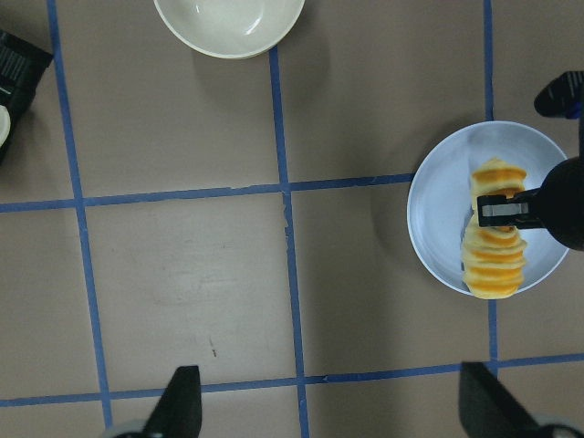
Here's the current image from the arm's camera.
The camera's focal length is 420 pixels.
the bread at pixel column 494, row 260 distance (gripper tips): 35.6 centimeters
